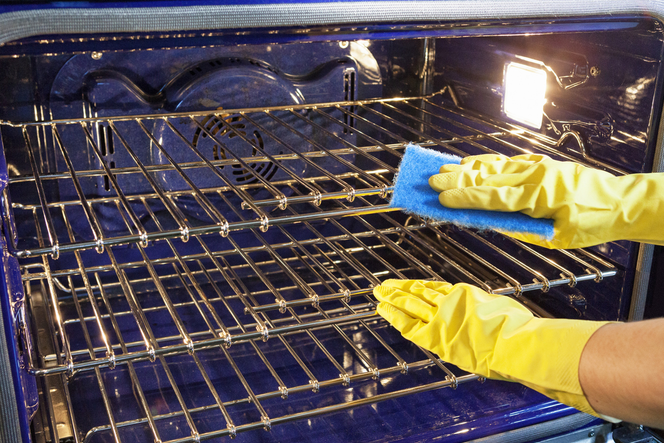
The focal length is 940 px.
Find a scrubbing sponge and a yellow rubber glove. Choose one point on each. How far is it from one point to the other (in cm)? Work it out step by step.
Scrubbing sponge: at (431, 205), depth ≈ 86.2 cm
Yellow rubber glove: at (491, 335), depth ≈ 85.3 cm
Difference in the image plane ≈ 13.0 cm
Depth difference = 86.2 - 85.3 = 0.9 cm
Straight-line distance = sqrt(difference in the image plane^2 + depth difference^2) = sqrt(13.0^2 + 0.9^2) = 13.0 cm
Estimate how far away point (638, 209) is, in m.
0.888
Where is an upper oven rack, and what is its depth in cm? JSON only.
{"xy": [254, 195], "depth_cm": 120.6}
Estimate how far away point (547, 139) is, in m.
1.065
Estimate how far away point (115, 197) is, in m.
1.142
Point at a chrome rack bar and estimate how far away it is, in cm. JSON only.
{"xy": [195, 113], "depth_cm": 110.6}
